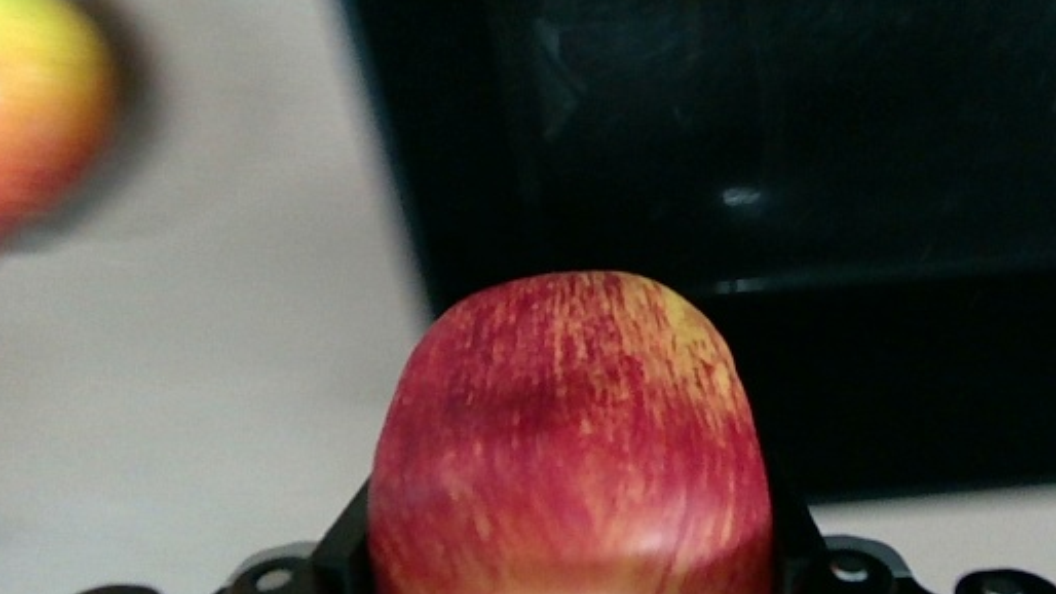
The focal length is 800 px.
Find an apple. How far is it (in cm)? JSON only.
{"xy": [572, 492], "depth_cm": 11.8}
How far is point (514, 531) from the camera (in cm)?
11.5
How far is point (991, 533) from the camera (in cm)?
37.8
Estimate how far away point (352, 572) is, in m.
0.121
